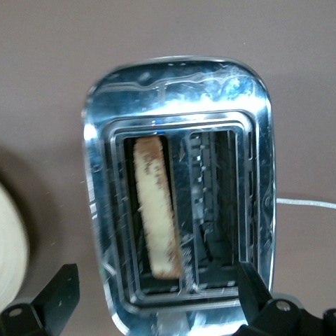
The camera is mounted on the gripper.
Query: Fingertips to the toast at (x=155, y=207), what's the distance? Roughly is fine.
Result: Approximately 4 cm.
